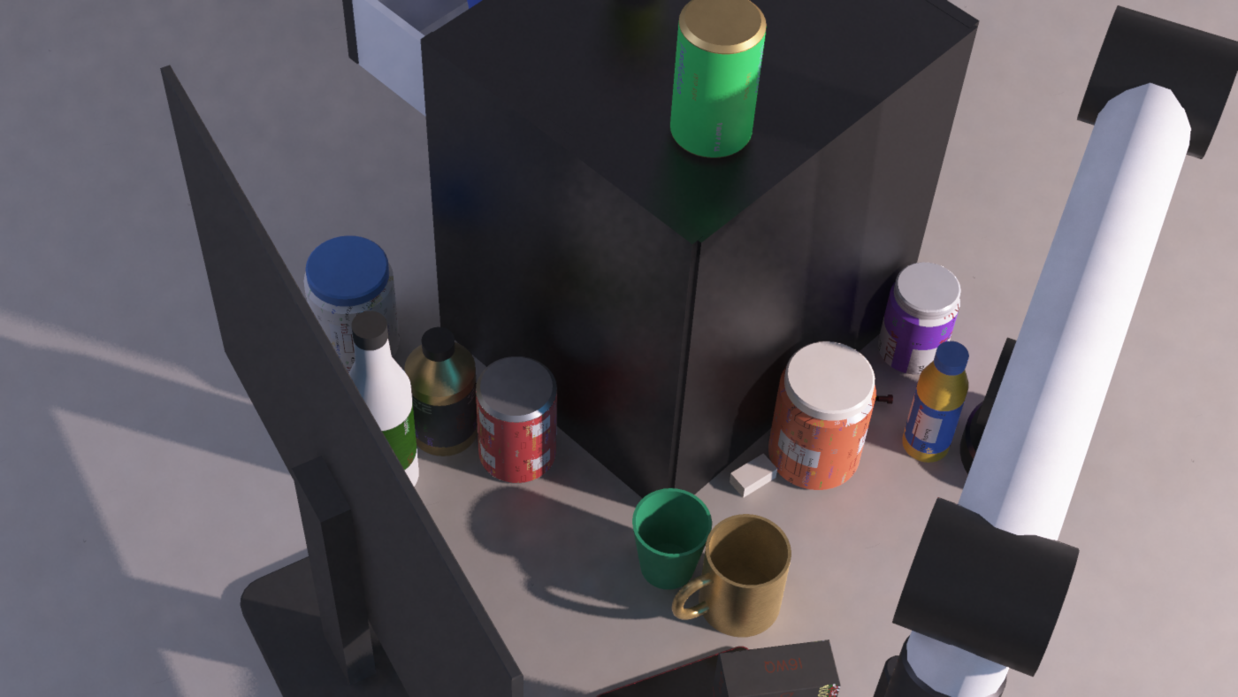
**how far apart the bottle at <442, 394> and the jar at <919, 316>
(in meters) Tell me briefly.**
About 0.46 m apart.

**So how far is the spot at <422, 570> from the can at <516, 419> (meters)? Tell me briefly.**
Approximately 0.43 m.

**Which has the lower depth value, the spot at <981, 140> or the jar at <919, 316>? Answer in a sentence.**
The jar at <919, 316> is nearer the lens.

